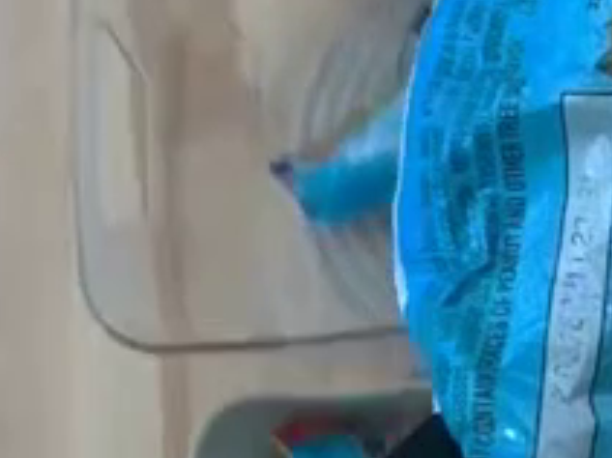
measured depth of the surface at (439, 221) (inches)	3.6
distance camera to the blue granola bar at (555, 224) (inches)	3.3
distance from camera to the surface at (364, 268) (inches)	15.0
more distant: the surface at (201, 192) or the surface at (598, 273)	surface at (201, 192)
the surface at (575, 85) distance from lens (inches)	3.4
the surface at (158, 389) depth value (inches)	16.2
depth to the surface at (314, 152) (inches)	15.9
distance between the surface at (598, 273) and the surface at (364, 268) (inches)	11.8
